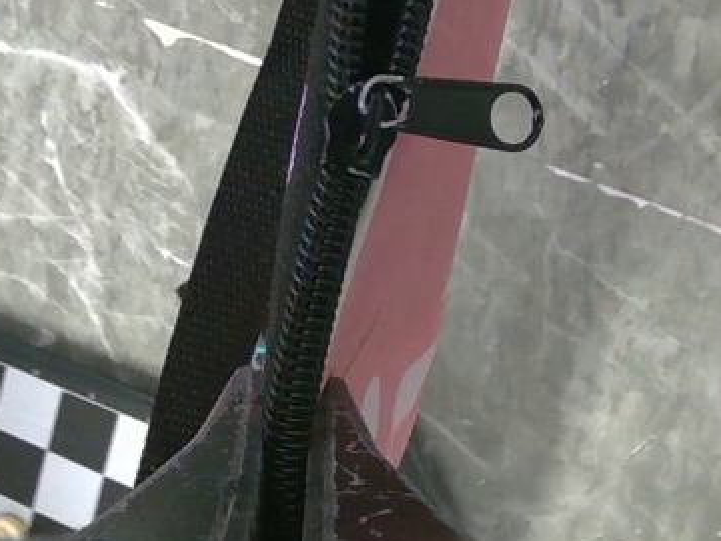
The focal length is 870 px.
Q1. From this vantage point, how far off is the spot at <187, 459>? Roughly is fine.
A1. About 10 centimeters.

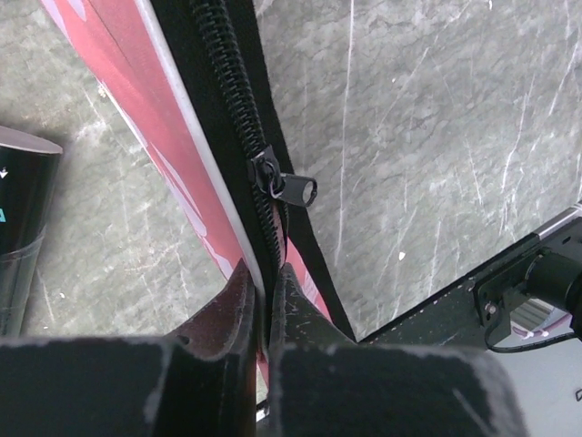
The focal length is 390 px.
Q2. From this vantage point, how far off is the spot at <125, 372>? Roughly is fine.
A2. About 3 centimeters.

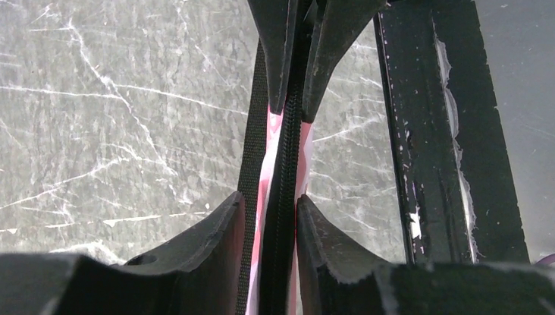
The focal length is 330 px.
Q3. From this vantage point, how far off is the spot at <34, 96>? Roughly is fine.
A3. About 58 centimeters.

